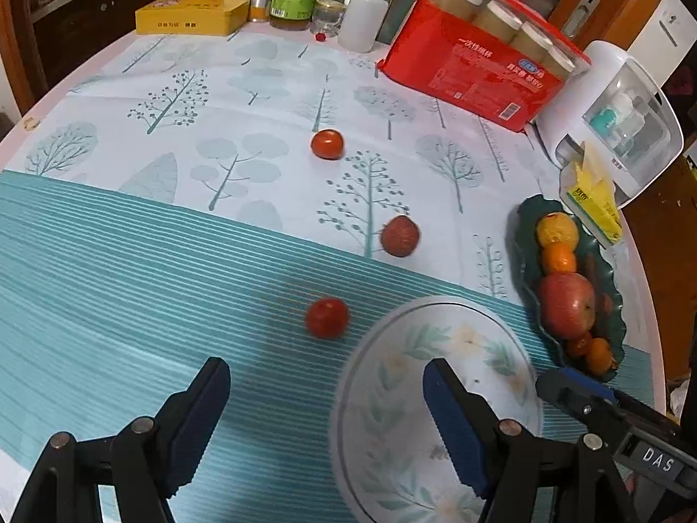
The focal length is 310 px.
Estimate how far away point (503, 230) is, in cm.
30.7
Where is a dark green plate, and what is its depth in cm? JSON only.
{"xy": [592, 266], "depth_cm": 28.0}
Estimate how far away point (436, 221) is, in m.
0.283
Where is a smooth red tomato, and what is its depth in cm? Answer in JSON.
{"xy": [328, 314], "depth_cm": 19.3}
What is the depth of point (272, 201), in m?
0.247
